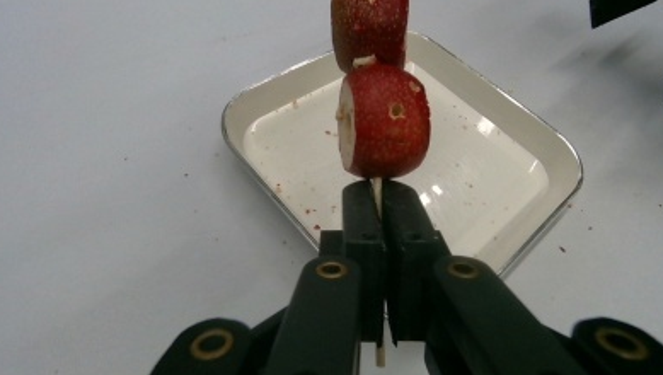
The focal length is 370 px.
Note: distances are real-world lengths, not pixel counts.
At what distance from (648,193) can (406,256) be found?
217mm

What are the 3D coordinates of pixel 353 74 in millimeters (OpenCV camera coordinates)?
(6, -29, 95)

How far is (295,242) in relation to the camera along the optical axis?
171 mm

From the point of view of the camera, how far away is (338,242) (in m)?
0.09

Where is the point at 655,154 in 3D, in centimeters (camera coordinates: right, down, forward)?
(20.6, -2.1, 22.9)

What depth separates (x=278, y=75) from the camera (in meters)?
0.20

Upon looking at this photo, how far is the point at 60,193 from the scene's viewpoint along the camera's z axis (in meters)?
0.17

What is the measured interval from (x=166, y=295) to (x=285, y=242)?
5.4 centimetres

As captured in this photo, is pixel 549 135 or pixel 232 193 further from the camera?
pixel 549 135

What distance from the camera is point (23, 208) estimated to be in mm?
167

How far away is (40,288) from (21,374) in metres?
0.03

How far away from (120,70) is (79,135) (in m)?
0.05

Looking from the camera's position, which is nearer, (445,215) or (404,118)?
(404,118)

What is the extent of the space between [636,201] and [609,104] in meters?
0.08

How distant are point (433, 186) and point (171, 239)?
0.428ft

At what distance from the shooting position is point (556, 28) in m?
0.30

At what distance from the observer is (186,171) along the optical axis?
187 mm

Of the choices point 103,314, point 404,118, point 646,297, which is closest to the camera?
point 404,118

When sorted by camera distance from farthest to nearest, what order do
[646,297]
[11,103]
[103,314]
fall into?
1. [11,103]
2. [646,297]
3. [103,314]

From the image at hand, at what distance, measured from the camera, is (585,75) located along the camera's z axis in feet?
0.88

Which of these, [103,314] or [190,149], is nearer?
[103,314]

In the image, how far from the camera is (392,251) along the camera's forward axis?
8.1 centimetres

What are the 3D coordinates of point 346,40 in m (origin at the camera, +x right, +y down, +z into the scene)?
(0.004, -0.040, 0.100)
